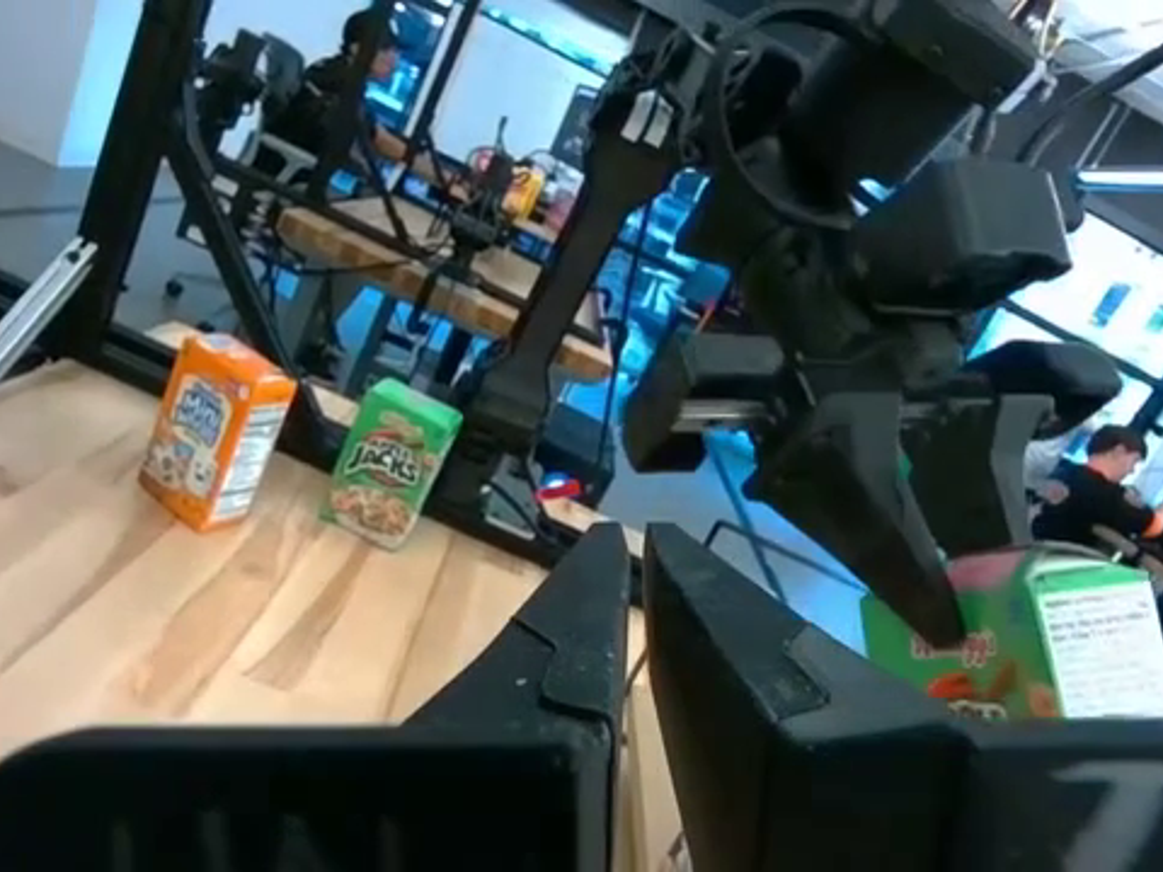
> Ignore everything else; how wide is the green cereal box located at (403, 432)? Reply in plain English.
That'd be about 78 millimetres.
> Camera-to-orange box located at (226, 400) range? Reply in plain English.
Looks like 540 millimetres.
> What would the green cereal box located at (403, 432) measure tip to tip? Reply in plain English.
It's about 128 millimetres long.
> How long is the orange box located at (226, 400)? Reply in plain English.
Around 130 millimetres long.
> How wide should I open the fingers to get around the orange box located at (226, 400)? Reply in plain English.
Approximately 84 millimetres.
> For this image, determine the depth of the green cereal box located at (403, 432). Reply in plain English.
Approximately 624 millimetres.
